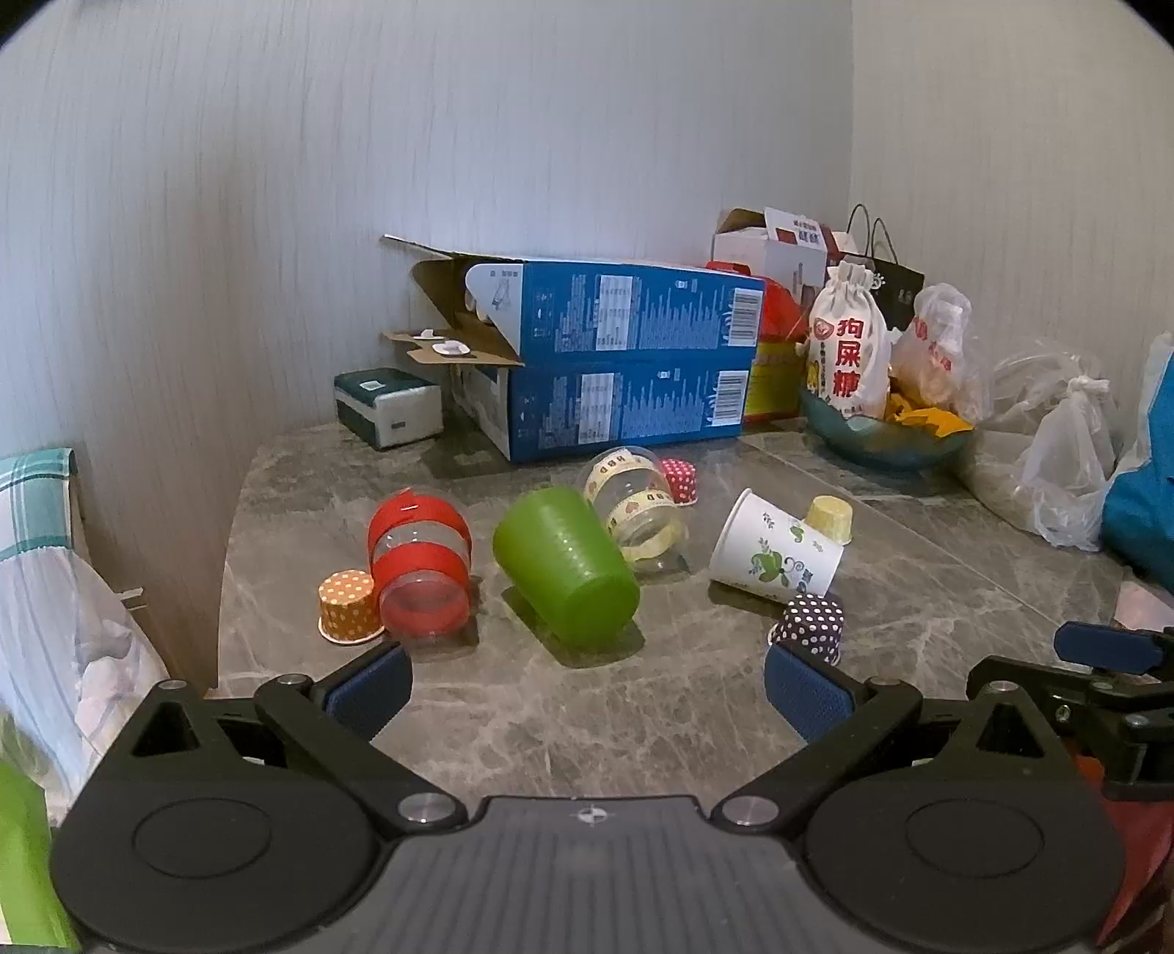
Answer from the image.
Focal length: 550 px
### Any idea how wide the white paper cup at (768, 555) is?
5.7 cm

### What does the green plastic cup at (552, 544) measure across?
6.1 cm

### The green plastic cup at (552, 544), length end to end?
10.2 cm

